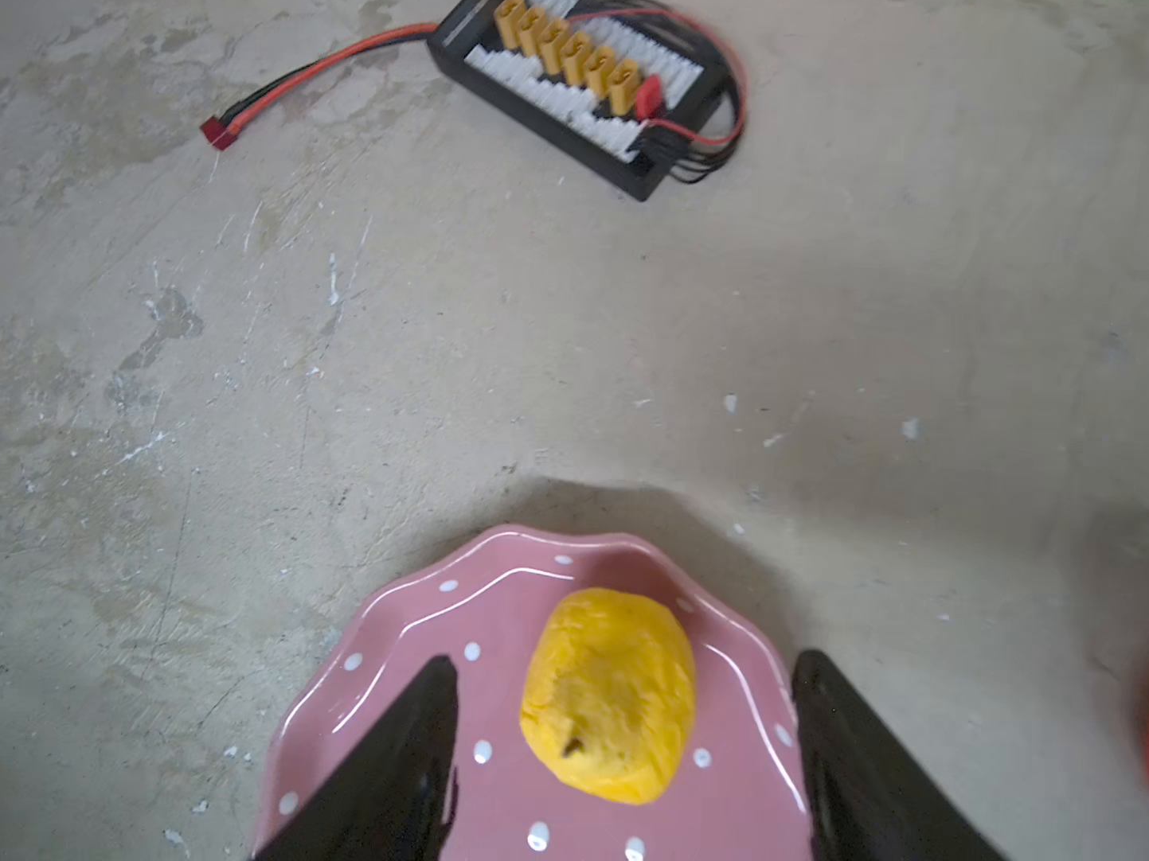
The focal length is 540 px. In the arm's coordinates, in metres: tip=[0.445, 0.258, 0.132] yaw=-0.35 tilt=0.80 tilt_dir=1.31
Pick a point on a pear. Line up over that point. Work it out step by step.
Pear: at (609, 695)
Spot straight below the gripper: (644, 646)
Error right in the picture ≈ -0.009 m
Error up in the picture ≈ -0.011 m
Picture right, in the arm's axes = (cos(yaw), sin(yaw)) = (cos(-0.35), sin(-0.35)) = (0.939, -0.343)
Picture up, in the arm's axes = (-sin(yaw), cos(yaw)) = (0.343, 0.939)
Move = error right × picture right + error up × picture up = -0.009 × (0.939, -0.343) + (-0.011) × (0.343, 0.939) = (-0.012, -0.007) m
New position = tip + move = (0.445, 0.258) + (-0.012, -0.007) = (0.433, 0.251) m
Length of the move = √((-0.012)² + (-0.007)²) = 0.014 m
Lined up already (within 0.02 m)? 0.014 < 0.02, so yes
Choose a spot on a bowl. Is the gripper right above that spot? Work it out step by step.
Bowl: at (407, 635)
Spot straight below the gripper: (644, 646)
Error right in the picture ≈ -0.092 m
Error up in the picture ≈ -0.002 m
Picture right, in the arm's axes = (cos(yaw), sin(yaw)) = (cos(-0.35), sin(-0.35)) = (0.939, -0.343)
Picture up, in the arm's axes = (-sin(yaw), cos(yaw)) = (0.343, 0.939)
Move = error right × picture right + error up × picture up = -0.092 × (0.939, -0.343) + (-0.002) × (0.343, 0.939) = (-0.087, 0.030) m
New position = tip + move = (0.445, 0.258) + (-0.087, 0.030) = (0.358, 0.288) m
Length of the move = √((-0.087)² + 0.030²) = 0.092 m
Lined up (within 0.02 m)? 0.092 ≥ 0.02, so no
